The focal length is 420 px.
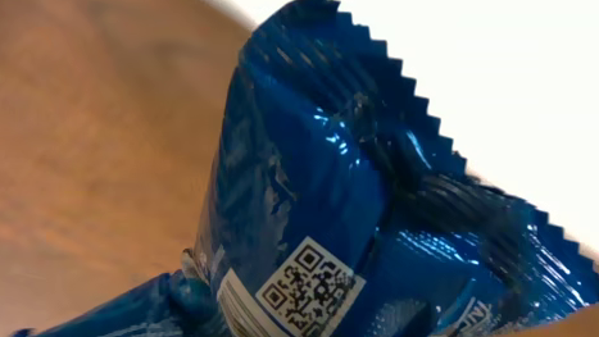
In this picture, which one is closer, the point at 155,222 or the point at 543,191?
the point at 155,222

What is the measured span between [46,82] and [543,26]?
49.7 centimetres

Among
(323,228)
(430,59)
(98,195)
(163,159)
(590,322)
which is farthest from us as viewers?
(590,322)

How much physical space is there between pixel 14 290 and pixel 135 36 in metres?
0.279

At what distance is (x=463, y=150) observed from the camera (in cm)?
67.2

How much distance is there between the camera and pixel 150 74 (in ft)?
1.495

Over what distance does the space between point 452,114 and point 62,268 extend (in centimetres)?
51.8

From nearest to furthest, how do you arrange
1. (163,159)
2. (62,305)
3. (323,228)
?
(323,228)
(62,305)
(163,159)

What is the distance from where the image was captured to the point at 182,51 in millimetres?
479

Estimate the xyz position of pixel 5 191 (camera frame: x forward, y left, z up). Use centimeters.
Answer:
(37.0, 26.5, -2.1)

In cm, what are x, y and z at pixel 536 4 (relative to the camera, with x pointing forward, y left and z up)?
(40.4, -22.9, 15.9)

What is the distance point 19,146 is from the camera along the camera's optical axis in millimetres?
383

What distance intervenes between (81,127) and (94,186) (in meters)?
0.061

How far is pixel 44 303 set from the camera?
14.47 inches

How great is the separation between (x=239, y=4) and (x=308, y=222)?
50.9cm

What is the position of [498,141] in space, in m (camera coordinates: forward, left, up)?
(0.621, -0.296, 0.040)

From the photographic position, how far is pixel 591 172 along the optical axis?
2.024ft

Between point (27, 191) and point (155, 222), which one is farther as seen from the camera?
point (155, 222)

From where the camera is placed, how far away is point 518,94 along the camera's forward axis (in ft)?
1.704

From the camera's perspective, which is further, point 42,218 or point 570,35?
point 570,35

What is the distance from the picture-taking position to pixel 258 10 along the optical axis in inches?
20.99

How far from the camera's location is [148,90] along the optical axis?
1.482 feet

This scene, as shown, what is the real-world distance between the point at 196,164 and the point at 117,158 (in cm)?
8.2
